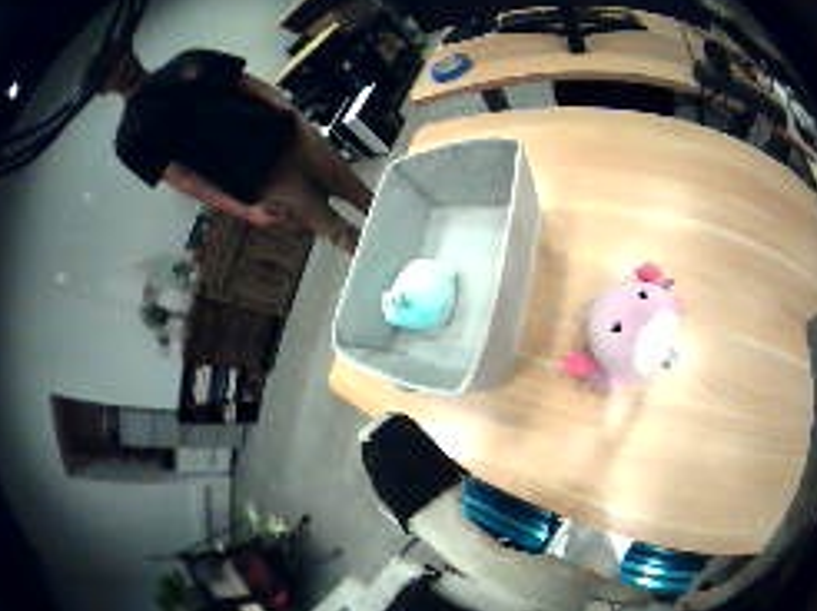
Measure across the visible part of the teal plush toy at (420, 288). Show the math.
True size ≈ 11.3 cm
Opposite edges: (420, 260), (420, 330)
Size in the image = 330 - 260 = 70 px
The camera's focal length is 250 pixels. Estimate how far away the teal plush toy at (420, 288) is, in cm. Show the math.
Distance = focal length × true size / size in the image = 250 × 11.3 / 70 = 40.4 cm
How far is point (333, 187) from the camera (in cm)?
99.7
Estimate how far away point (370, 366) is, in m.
0.33
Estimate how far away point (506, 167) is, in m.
0.32
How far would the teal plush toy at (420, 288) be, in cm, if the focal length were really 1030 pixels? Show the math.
Distance = focal length × true size / size in the image = 1030 × 11.3 / 70 = 166.3 cm
